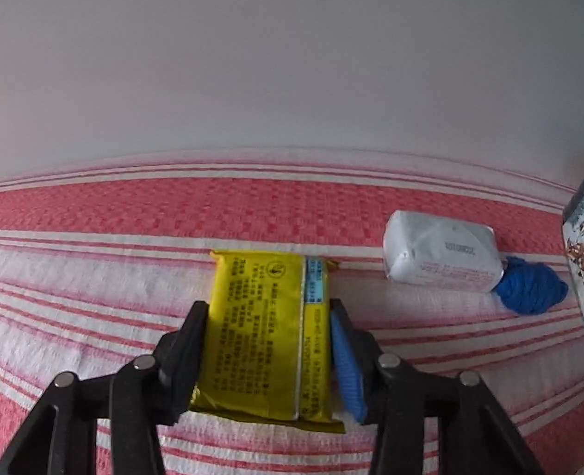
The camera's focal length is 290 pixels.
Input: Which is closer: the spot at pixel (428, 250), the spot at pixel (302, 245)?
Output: spot at pixel (428, 250)
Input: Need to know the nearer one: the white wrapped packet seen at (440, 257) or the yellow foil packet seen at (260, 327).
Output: yellow foil packet
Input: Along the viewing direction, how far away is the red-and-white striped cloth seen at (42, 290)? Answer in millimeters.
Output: 138
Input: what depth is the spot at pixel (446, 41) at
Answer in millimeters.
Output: 149
